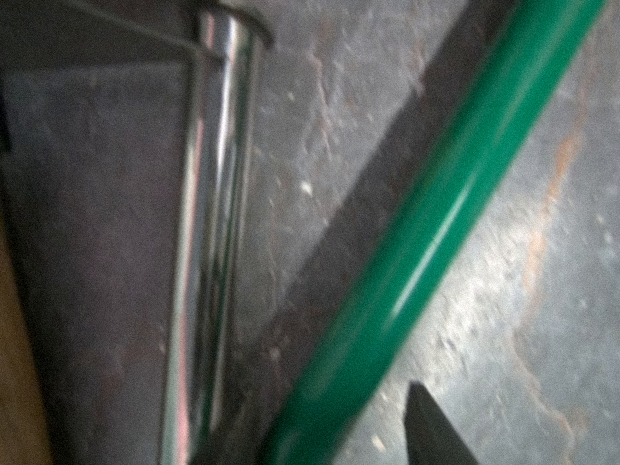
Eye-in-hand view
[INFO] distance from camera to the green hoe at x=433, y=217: 0.085m
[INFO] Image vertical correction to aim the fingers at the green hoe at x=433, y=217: Up
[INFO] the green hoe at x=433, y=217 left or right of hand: Right
